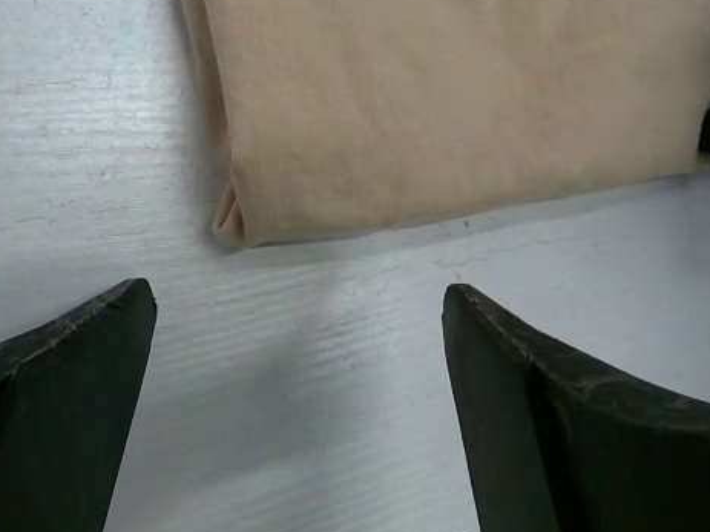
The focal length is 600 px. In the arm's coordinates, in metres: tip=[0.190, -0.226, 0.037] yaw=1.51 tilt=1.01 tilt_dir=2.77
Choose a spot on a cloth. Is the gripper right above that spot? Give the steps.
Cloth: at (453, 34)
Going straight down, the gripper lands at: (263, 291)
Error right in the image ≈ 0.051 m
Error up in the image ≈ 0.074 m
Image right, in the arm's axes = (cos(yaw), sin(yaw)) = (cos(1.51), sin(1.51)) = (0.061, 0.998)
Image up, in the arm's axes = (-sin(yaw), cos(yaw)) = (-0.998, 0.061)
Move = error right × image right + error up × image up = 0.051 × (0.061, 0.998) + 0.074 × (-0.998, 0.061) = (-0.071, 0.055) m
Target = tip + move = (0.190, -0.226) + (-0.071, 0.055) = (0.119, -0.171) m
Distance to move = √((-0.071)² + 0.055²) = 0.090 m
Lined up (within 0.02 m)? 0.090 ≥ 0.02, so no
